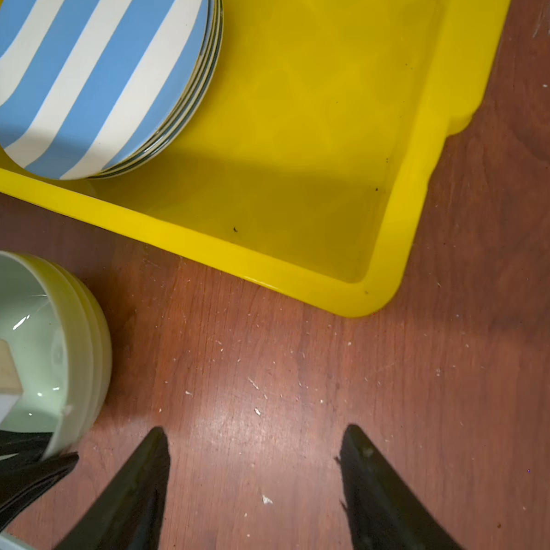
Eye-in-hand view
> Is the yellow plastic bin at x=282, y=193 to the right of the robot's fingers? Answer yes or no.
Yes.
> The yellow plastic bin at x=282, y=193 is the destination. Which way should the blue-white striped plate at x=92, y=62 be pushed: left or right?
Right.
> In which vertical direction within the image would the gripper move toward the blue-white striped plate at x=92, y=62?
Up.
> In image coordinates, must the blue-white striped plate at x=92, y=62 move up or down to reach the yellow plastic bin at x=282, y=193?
Down.
